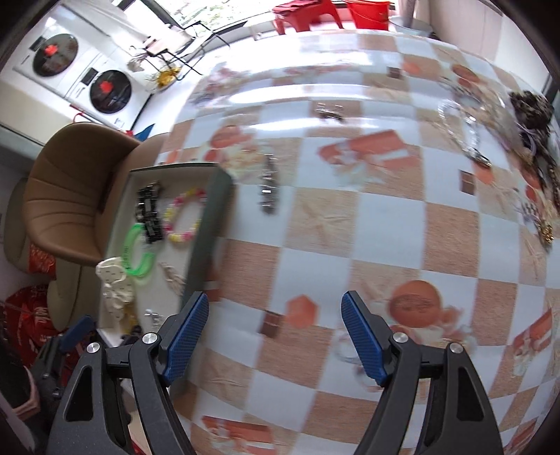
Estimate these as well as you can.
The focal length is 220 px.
- the tray at <207, 224> depth estimate: 0.217 m.
- closest to lens, point <309, 123> or point <442, 259>: Point <442, 259>.
- point <425, 311> camera distance: 0.146 m.
- point <419, 110> range from camera: 0.176 m.
- estimated depth of point <299, 338>: 0.182 m.
- line length point <442, 259> to the tray at <207, 224>: 0.233 m.
